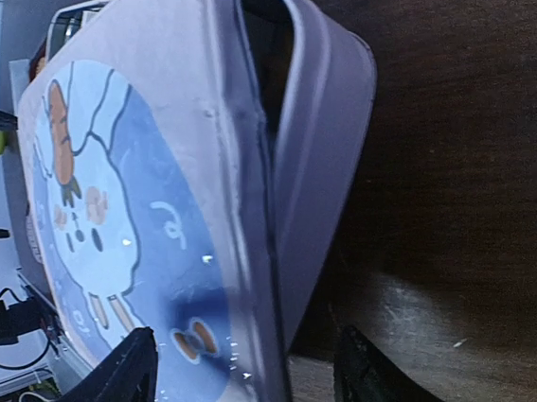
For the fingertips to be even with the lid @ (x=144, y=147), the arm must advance 20 millimetres.
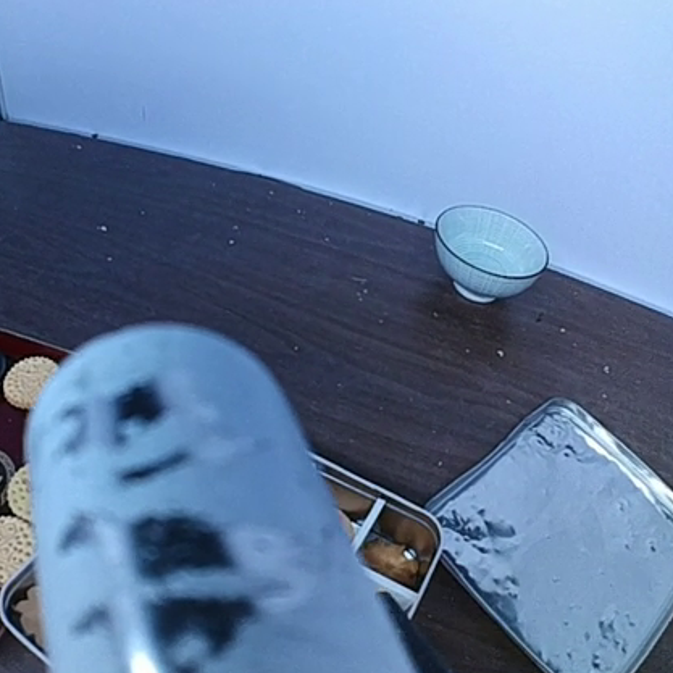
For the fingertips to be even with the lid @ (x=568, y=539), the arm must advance 172 millimetres.
